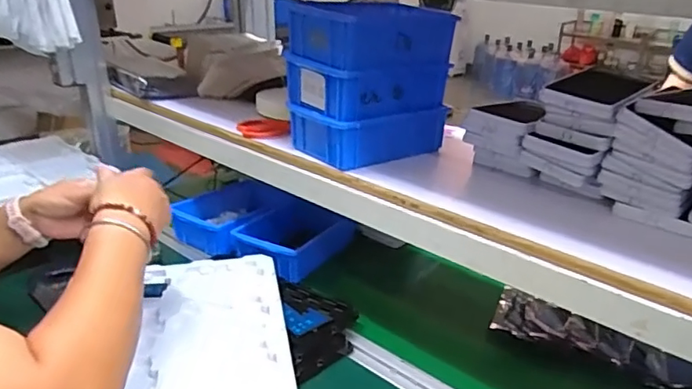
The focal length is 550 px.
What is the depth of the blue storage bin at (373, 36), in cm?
69.0
